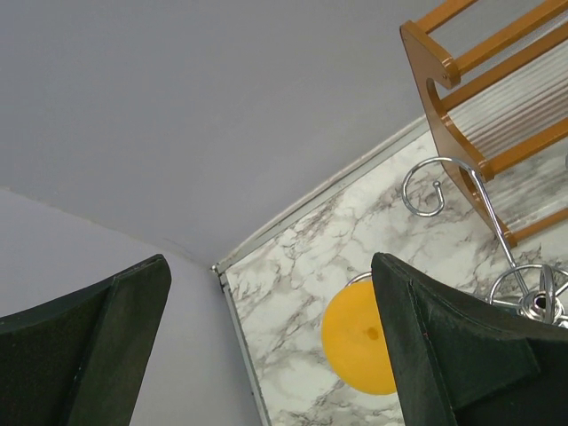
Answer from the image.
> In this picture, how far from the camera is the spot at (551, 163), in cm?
53.4 centimetres or so.
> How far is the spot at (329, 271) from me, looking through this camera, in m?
Roughly 0.652 metres from the viewpoint.
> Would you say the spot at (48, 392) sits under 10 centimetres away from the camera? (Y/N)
Y
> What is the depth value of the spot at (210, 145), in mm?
Looks like 575 millimetres.
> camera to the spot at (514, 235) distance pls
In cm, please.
Roughly 49.7 centimetres.
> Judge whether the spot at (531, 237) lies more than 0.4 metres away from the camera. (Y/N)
Y
